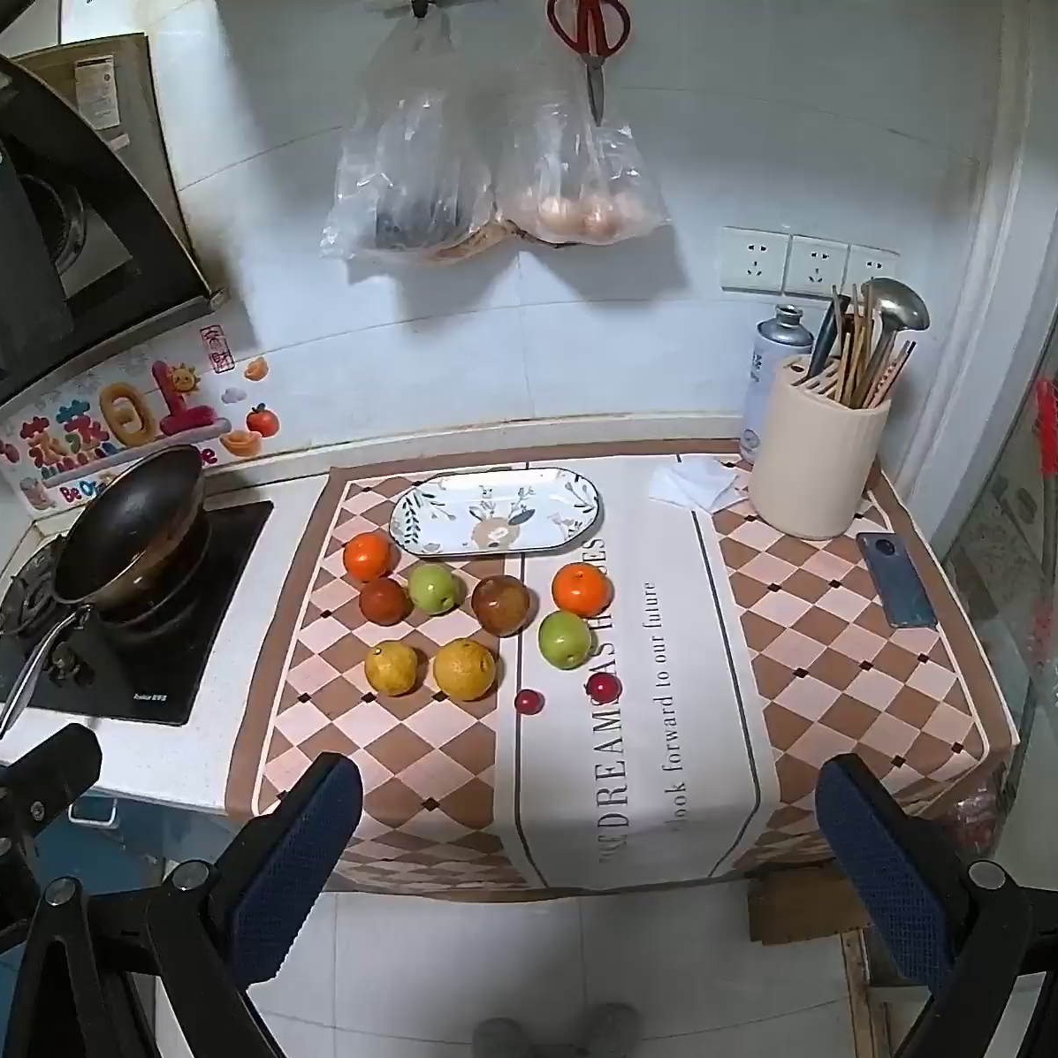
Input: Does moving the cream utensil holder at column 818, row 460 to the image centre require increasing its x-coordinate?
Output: no
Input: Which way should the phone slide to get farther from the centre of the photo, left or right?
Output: right
